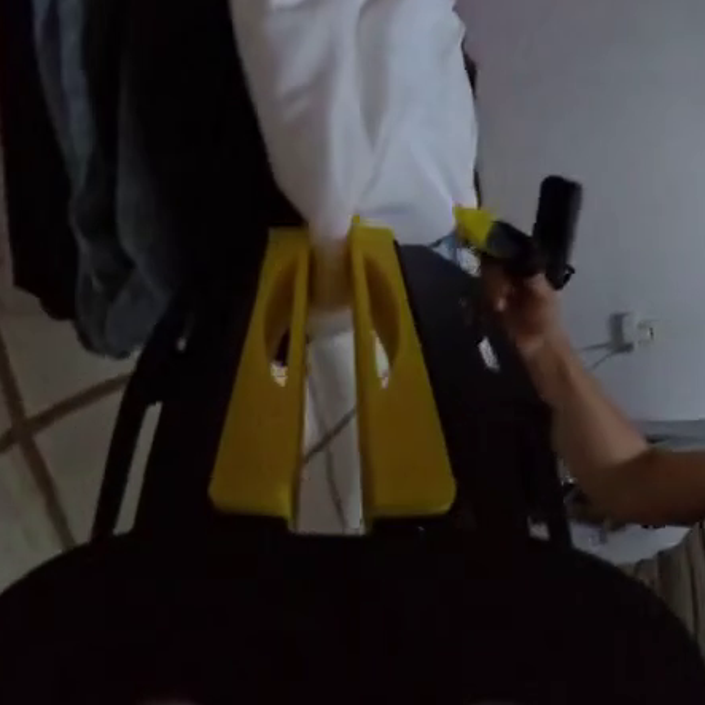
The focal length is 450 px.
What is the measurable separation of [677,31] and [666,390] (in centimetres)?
155.3

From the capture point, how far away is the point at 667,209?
153.2 centimetres

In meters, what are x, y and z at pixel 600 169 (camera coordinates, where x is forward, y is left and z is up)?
(1.600, -1.055, 0.699)

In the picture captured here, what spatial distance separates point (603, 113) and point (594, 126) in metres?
0.068

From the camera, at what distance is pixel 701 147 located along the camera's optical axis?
4.465 feet

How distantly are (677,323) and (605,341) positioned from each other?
33.7cm

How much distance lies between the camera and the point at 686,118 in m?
1.341

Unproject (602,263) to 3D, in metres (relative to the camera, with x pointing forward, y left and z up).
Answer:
(1.758, -1.089, 0.332)

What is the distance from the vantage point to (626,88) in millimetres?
1405

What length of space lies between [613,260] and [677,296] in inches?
13.17

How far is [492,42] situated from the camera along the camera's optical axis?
1.559 metres

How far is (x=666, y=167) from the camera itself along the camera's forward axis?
1.466 meters

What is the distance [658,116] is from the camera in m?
1.397

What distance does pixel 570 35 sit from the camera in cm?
140.7

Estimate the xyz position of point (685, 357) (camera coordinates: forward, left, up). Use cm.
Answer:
(172.9, -148.5, -10.5)

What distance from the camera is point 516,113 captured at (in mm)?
1660

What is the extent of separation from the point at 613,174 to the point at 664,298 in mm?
579
